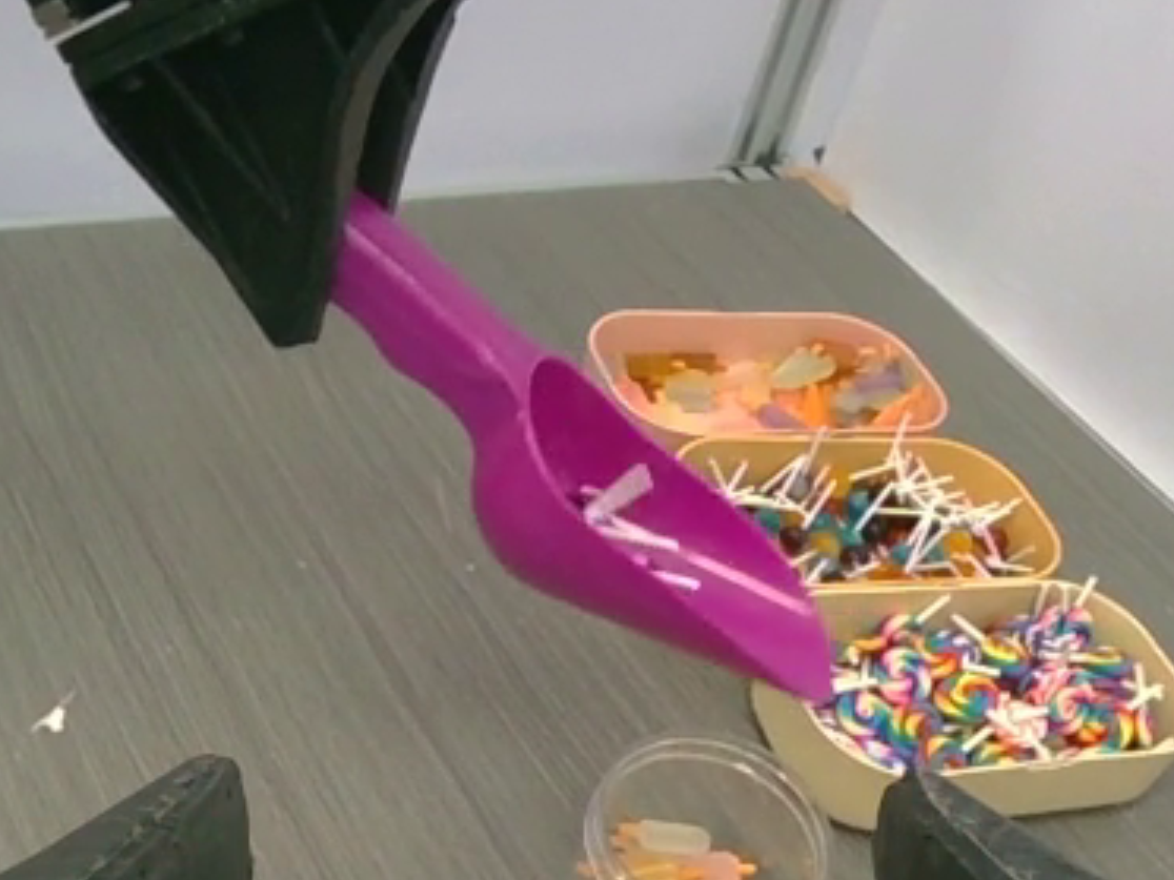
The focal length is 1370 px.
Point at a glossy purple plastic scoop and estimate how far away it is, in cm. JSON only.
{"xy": [616, 534], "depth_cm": 34.7}
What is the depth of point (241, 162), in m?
0.307
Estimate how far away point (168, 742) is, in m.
0.499
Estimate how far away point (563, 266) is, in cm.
79.9
